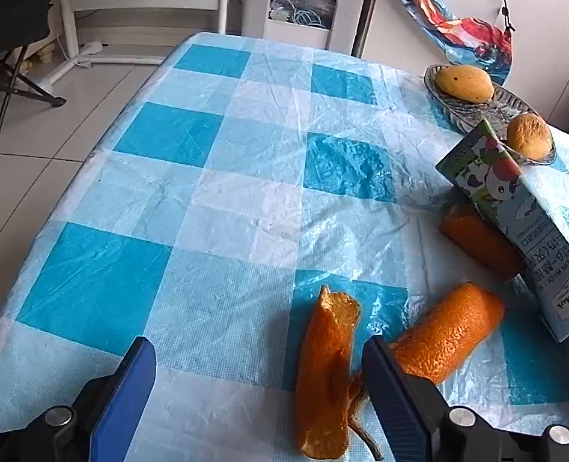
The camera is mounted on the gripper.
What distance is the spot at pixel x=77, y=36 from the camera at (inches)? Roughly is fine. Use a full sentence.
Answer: Looking through the camera, the spot at pixel x=77, y=36 is about 47 in away.
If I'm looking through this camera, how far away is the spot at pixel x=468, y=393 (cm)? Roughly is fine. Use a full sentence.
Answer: The distance from the camera to the spot at pixel x=468, y=393 is 13 cm.
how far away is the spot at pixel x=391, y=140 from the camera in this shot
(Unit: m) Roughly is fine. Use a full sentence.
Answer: The spot at pixel x=391, y=140 has a depth from the camera of 0.25 m.
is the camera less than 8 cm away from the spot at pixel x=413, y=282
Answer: No.
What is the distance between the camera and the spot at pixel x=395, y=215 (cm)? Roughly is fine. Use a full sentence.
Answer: The camera is separated from the spot at pixel x=395, y=215 by 20 cm.
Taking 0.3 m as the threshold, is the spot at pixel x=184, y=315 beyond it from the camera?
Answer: No.
